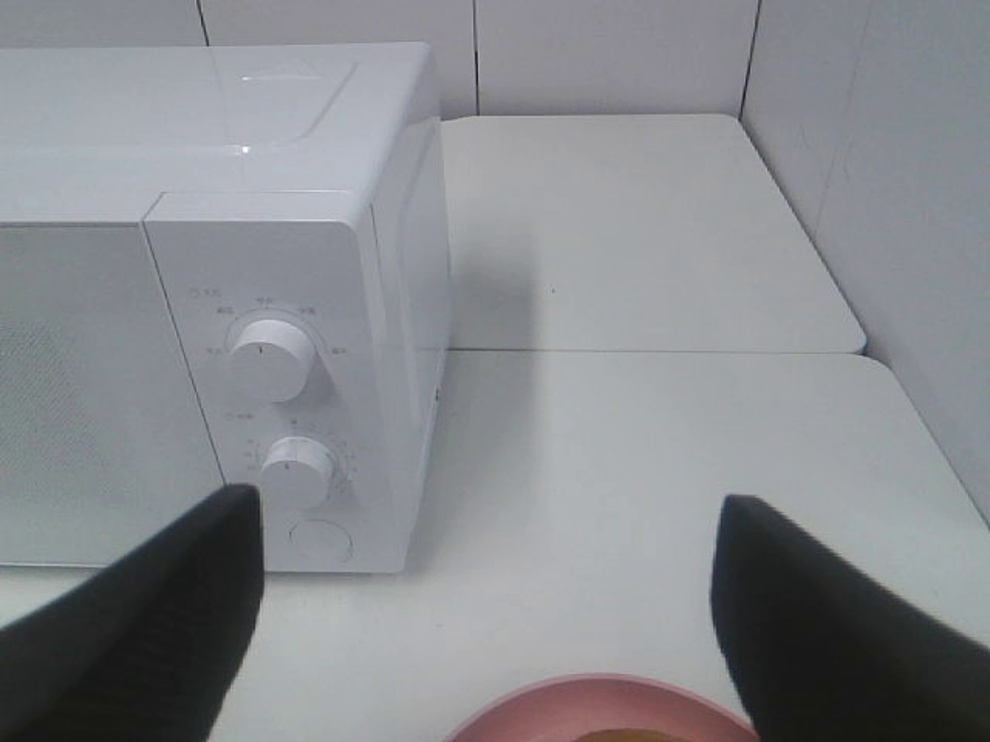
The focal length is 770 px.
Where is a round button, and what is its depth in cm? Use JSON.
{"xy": [273, 354], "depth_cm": 35.8}
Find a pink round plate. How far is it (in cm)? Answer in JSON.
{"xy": [559, 710], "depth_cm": 37.8}
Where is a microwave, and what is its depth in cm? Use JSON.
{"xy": [225, 258], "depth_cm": 34.5}
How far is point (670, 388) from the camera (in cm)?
61.1
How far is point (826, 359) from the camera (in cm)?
63.4
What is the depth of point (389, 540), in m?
0.444
